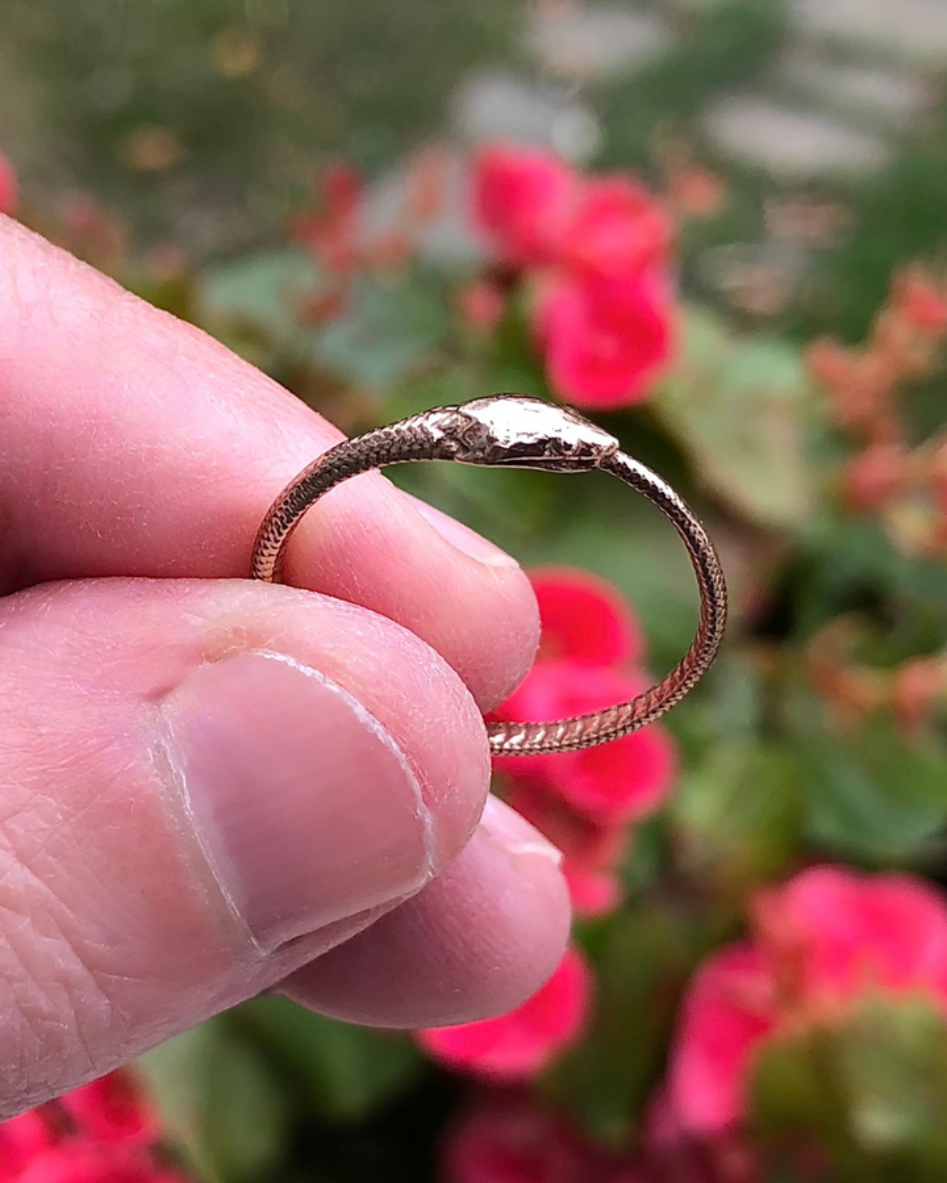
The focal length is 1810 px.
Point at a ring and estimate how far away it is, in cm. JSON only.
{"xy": [521, 450], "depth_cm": 7.5}
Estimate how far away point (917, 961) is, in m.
0.109
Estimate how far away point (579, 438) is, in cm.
7.5
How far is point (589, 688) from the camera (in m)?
0.098
